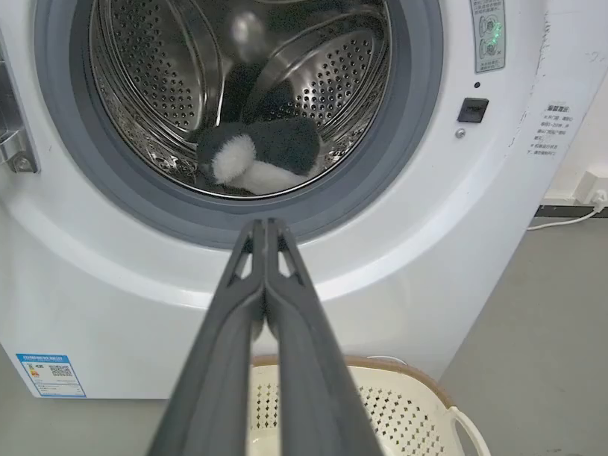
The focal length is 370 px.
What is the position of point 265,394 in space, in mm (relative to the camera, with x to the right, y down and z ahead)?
(-55, 223, 496)

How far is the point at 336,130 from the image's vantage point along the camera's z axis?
729mm

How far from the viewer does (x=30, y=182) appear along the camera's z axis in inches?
12.75

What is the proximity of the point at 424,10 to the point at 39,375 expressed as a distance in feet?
2.037

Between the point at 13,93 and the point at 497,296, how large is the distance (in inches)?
35.66

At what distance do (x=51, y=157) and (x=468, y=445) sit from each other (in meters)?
0.531

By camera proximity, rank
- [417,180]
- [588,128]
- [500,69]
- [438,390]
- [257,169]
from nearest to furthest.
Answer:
1. [500,69]
2. [417,180]
3. [438,390]
4. [257,169]
5. [588,128]

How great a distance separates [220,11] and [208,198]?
352 mm

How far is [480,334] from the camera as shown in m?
0.750

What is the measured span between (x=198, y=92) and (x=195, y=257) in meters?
0.387

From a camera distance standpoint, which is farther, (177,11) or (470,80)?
(177,11)

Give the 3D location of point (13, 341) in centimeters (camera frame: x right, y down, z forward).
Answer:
(-36.6, 14.4, 42.8)

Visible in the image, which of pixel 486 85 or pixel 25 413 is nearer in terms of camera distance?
pixel 486 85

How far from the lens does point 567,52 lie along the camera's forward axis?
0.291 meters

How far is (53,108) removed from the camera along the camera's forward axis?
0.285 metres

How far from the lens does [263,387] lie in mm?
491

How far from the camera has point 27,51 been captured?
0.259 meters

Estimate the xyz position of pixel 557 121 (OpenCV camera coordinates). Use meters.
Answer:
(0.220, -0.093, 0.327)

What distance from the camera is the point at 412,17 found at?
27.7 centimetres

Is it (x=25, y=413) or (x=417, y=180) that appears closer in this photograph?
(x=417, y=180)

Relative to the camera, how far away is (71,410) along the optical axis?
53.0cm

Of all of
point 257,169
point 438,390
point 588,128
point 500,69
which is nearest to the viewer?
point 500,69

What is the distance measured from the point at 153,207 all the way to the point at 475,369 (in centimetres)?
62.9
